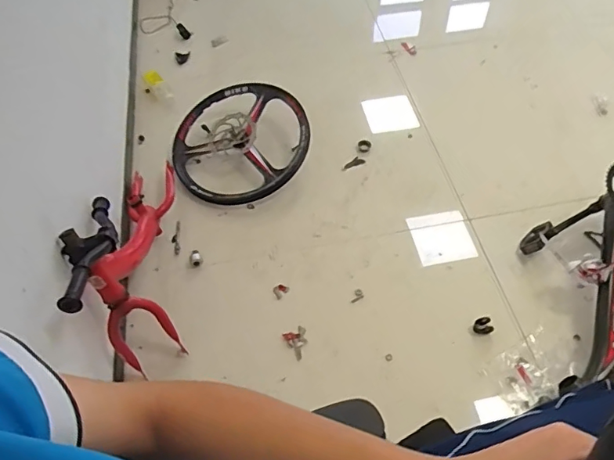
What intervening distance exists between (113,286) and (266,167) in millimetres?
593

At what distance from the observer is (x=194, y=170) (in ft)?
4.92

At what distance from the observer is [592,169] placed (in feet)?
4.74

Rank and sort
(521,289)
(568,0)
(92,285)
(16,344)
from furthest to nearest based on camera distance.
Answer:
(568,0) → (521,289) → (92,285) → (16,344)

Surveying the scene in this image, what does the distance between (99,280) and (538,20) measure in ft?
6.34

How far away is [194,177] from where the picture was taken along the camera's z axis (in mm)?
1465

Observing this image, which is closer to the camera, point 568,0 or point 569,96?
point 569,96

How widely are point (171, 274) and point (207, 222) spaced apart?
0.18 metres

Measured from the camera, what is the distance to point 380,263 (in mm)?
1279

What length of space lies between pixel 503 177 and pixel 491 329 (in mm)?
523

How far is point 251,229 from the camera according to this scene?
1.36m

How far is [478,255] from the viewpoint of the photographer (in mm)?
1280

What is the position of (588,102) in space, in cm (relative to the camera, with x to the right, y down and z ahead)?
(94.4, -42.7, 160.3)

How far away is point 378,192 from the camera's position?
56.54 inches

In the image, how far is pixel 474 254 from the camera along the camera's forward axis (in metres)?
1.28

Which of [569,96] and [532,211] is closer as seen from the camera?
[532,211]

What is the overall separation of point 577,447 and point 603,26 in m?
2.16

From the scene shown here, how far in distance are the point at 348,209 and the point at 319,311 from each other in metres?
0.33

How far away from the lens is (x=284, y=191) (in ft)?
4.60

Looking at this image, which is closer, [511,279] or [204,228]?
[511,279]

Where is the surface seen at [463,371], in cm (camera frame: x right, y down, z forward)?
(35.3, 32.0, 109.5)

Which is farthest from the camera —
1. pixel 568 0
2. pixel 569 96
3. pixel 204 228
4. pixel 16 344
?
pixel 568 0

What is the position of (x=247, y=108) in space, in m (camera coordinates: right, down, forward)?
(-0.186, -0.385, 1.566)
